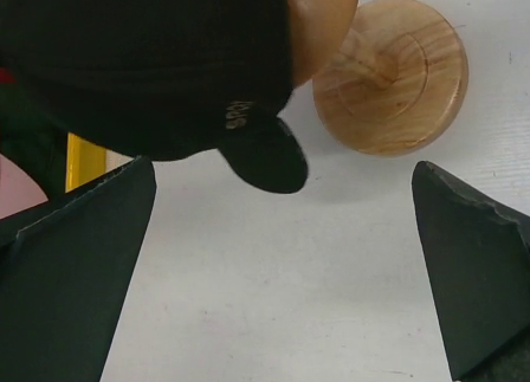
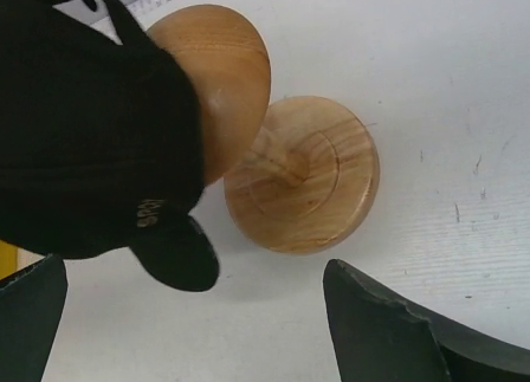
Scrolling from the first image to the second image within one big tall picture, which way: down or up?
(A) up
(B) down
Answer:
A
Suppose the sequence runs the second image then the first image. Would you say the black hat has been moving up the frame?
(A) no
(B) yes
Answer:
B
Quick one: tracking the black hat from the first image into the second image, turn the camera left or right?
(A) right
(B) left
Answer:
B
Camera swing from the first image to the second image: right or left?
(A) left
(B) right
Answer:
B
